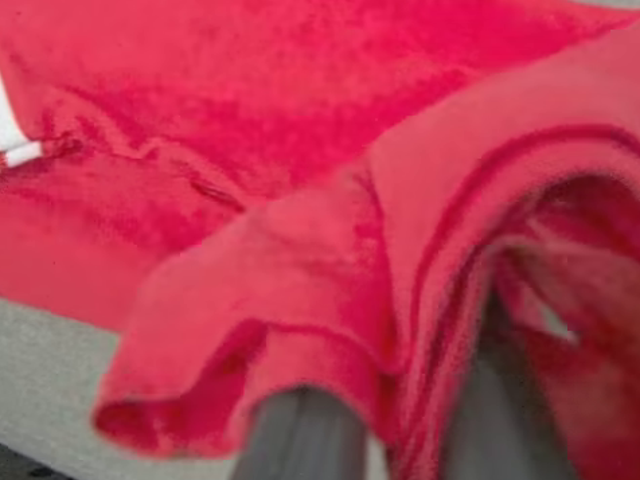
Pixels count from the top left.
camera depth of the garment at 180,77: 215 mm.
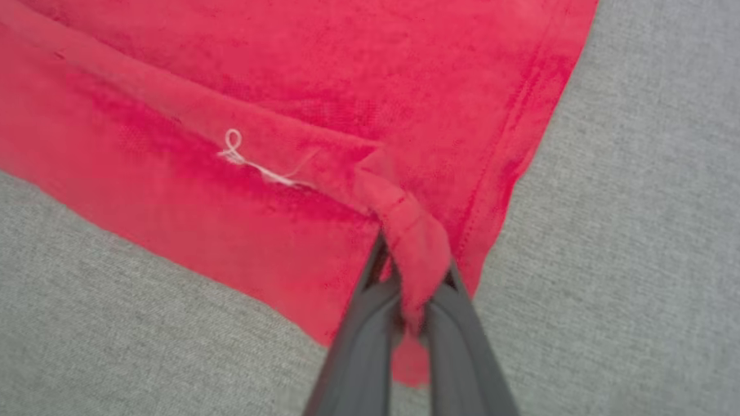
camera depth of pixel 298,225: 161 mm.
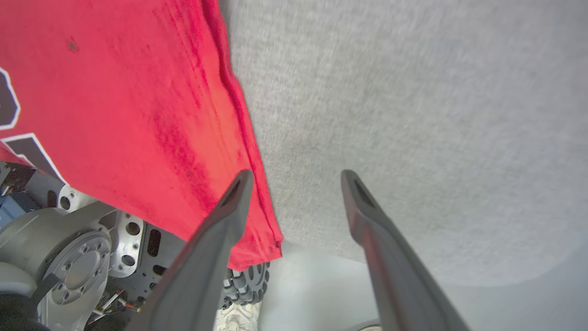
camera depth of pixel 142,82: 128 mm.
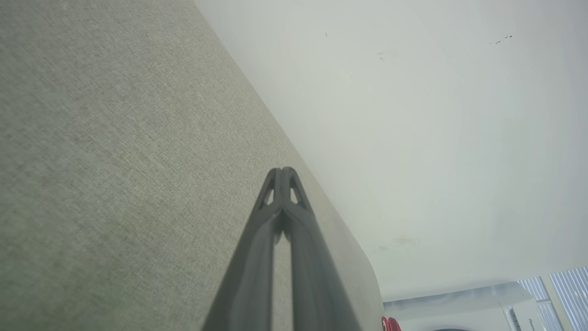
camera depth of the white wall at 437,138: 644 mm.
